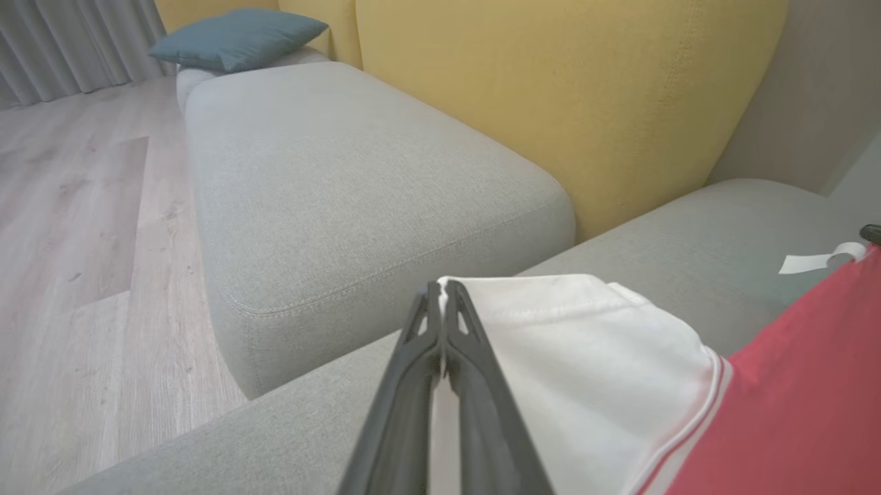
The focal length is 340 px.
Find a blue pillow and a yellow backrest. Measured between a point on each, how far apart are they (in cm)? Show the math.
Blue pillow: at (234, 42), depth ≈ 109.9 cm
Yellow backrest: at (607, 84), depth ≈ 49.6 cm
Difference in the image plane ≈ 106.0 cm
Depth difference = 109.9 - 49.6 = 60.3 cm
Total distance = sqrt(difference in the image plane^2 + depth difference^2) = sqrt(106.0^2 + 60.3^2) = 122.0 cm
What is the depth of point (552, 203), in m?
0.546
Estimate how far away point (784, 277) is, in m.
0.333
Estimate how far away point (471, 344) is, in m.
0.082
